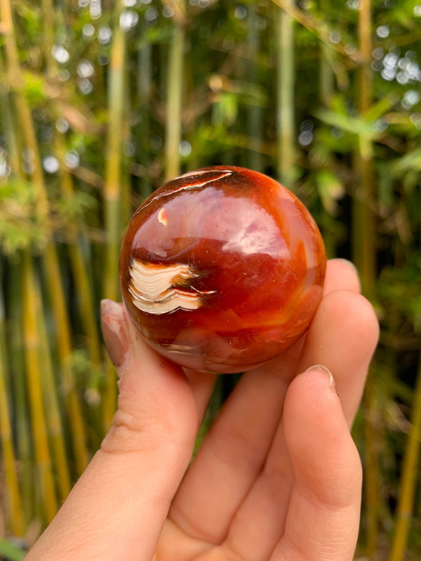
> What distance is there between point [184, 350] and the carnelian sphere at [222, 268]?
about 0.9 inches
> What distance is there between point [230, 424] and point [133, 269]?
about 2.8 inches
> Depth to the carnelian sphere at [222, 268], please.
about 4.9 inches
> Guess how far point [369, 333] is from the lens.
about 5.7 inches
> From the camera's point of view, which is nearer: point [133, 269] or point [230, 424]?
point [133, 269]
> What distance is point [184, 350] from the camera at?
about 5.3 inches
